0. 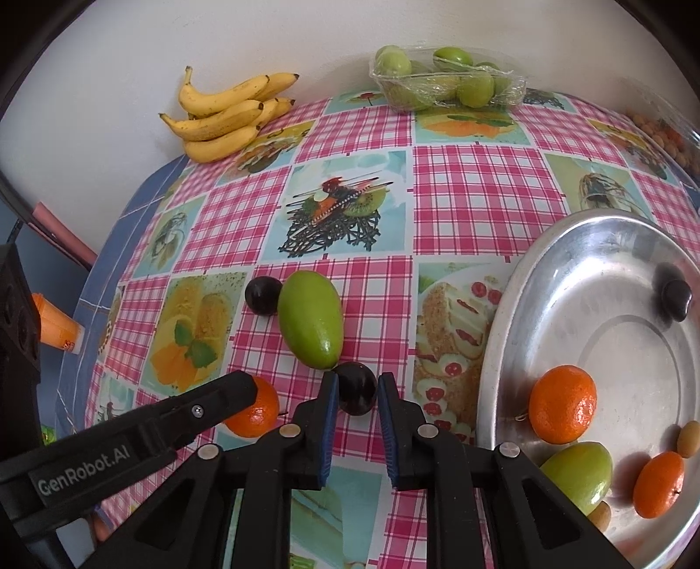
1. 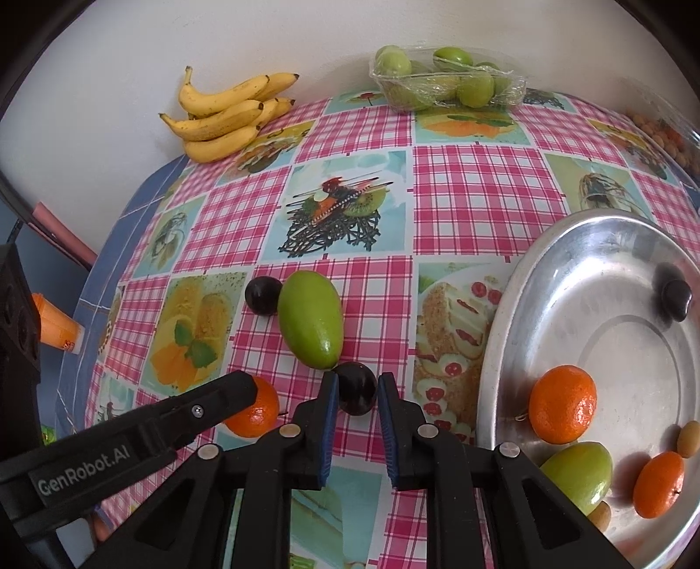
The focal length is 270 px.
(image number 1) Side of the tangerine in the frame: right.
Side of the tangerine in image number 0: right.
